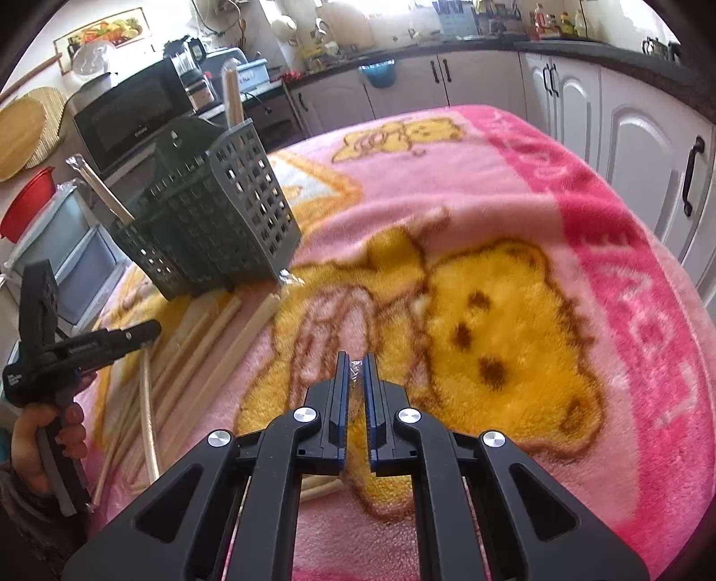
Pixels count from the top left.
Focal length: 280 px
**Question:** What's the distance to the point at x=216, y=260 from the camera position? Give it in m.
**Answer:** about 0.212 meters

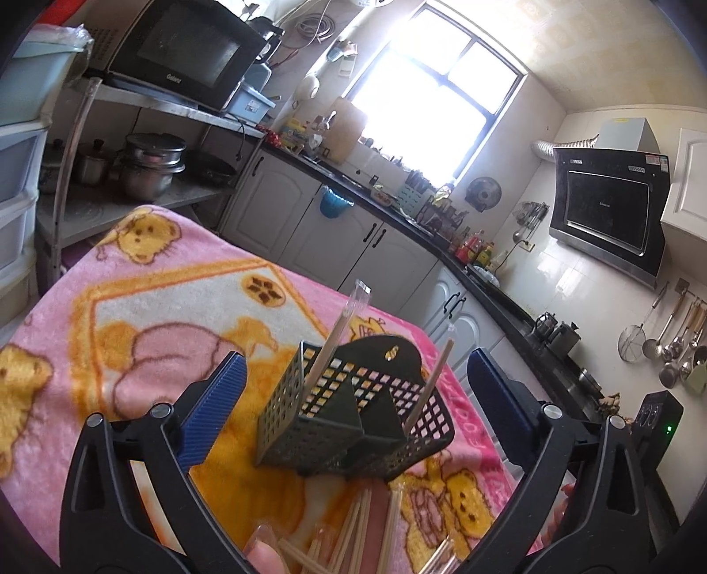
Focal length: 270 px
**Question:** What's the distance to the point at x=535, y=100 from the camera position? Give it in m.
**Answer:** about 1.632 meters

